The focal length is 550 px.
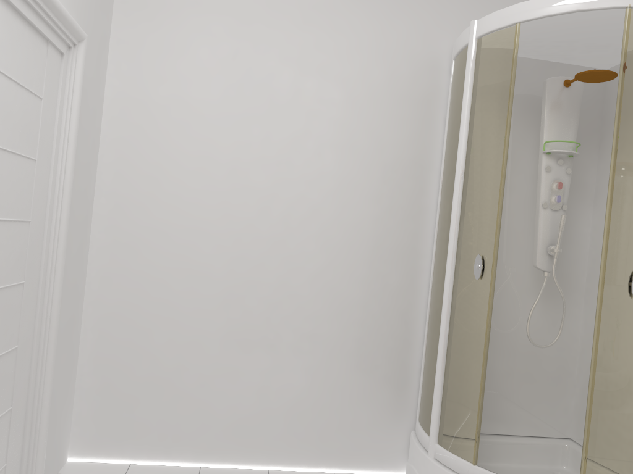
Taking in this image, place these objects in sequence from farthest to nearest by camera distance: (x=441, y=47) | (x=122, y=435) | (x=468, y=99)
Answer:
(x=441, y=47) → (x=122, y=435) → (x=468, y=99)

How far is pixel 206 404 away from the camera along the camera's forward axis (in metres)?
2.70

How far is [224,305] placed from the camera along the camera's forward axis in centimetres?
271

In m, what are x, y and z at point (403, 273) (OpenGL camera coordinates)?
(0.45, -0.19, -2.82)

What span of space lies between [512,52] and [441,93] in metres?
0.59

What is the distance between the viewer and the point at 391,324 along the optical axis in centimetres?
282

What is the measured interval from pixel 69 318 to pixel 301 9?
1.84m

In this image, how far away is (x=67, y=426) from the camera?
2547mm

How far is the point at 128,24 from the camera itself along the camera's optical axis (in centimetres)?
263

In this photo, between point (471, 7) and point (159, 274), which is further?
point (471, 7)

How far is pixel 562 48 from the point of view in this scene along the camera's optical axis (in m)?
2.70

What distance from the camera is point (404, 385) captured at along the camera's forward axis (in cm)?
283

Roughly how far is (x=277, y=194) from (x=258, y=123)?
1.19 feet

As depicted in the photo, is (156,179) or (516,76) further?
(516,76)

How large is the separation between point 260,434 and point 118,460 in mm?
687

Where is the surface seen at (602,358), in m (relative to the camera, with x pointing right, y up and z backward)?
(1.06, -0.45, -2.03)

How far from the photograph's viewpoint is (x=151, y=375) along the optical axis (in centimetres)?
266

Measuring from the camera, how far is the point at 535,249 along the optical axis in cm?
272

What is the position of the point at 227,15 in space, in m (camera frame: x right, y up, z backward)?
(-0.44, 1.09, -2.69)

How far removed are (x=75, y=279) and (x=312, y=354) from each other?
1.17 m

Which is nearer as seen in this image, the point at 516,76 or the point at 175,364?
the point at 175,364

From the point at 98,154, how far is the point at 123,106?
0.26 metres

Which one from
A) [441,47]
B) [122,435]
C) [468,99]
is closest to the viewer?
[468,99]
